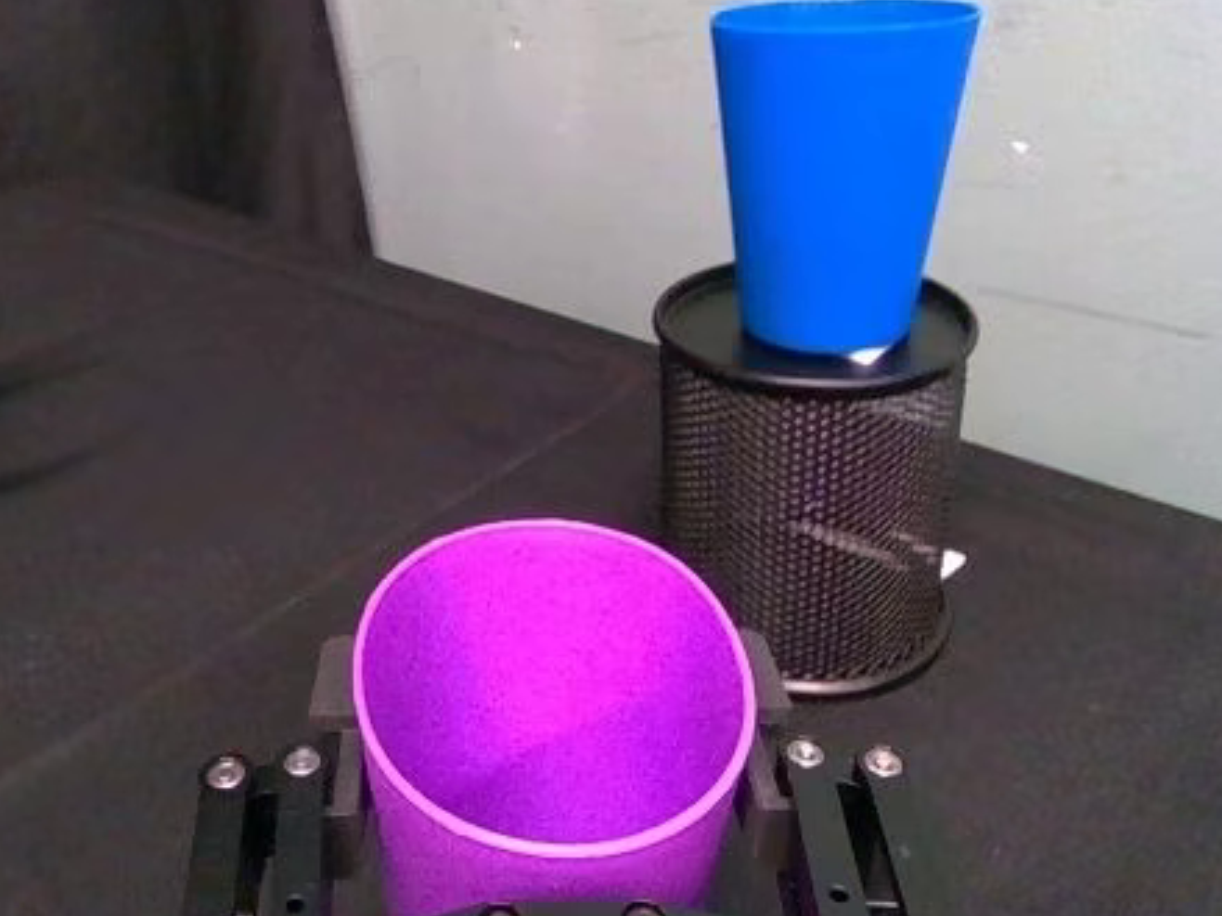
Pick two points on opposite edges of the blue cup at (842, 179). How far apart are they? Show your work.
Real size ≈ 5.1 cm
Endpoints: (727, 179), (945, 179)
Size in pixels = 945 - 727 = 218 px
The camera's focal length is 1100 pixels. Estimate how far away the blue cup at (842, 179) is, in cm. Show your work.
Depth = focal length * real size / size in pixels = 1100 * 5.1 / 218 = 25.7 cm
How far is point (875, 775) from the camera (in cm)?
13.6
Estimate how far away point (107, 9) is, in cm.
87.8
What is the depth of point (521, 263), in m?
0.986
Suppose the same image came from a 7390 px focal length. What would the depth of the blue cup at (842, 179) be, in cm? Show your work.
Depth = focal length * real size / size in pixels = 7390 * 5.1 / 218 = 172.9 cm
